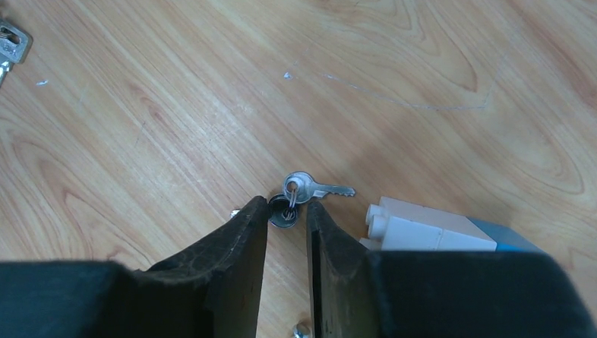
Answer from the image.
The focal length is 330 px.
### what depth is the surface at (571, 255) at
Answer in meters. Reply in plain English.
From where the picture was taken, the surface at (571, 255) is about 0.141 meters away.

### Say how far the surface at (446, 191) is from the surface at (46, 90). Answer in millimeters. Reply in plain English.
Between the surface at (446, 191) and the surface at (46, 90), the distance is 201 millimeters.

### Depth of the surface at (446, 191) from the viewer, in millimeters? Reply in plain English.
The range from the camera to the surface at (446, 191) is 144 millimeters.

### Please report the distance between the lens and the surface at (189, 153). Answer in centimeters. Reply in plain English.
From where the picture was taken, the surface at (189, 153) is about 15.8 centimeters away.

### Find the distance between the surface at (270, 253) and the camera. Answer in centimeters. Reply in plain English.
From the lens, the surface at (270, 253) is about 16.0 centimeters away.

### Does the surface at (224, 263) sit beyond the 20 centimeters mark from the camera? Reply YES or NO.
NO

